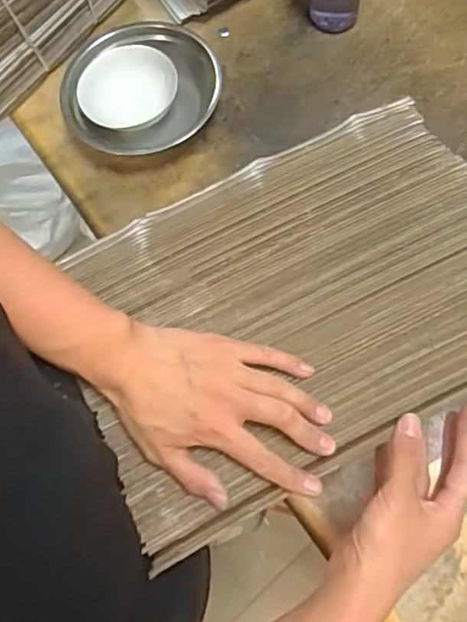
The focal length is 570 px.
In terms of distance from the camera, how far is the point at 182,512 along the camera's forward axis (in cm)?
45.5

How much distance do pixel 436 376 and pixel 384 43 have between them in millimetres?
549

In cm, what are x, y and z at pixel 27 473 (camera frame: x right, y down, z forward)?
(-9.1, 6.8, 29.3)

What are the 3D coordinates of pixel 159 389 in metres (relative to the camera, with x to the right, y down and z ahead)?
(-0.050, 0.049, 0.434)

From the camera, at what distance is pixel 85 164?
0.794 meters

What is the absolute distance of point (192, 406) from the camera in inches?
16.97

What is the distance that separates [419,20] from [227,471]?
698 millimetres

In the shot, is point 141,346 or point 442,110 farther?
point 442,110

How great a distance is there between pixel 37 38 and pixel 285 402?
62.6cm

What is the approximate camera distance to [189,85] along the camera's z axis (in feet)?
2.554

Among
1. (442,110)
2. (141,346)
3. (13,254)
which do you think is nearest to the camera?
(13,254)

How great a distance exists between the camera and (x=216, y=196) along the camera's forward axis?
1.668 ft

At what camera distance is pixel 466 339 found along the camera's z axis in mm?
454

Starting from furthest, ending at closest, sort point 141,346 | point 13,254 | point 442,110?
point 442,110
point 141,346
point 13,254

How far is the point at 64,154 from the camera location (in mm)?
792

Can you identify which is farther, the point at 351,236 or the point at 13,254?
the point at 351,236

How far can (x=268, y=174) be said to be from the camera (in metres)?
0.505

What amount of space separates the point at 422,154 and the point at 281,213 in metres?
0.140

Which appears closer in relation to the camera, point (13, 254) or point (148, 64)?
point (13, 254)

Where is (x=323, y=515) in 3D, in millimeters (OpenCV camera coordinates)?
(96, 200, 653)

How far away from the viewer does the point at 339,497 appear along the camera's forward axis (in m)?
0.656

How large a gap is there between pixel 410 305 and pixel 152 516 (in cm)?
24.5

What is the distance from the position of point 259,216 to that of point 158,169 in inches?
12.75
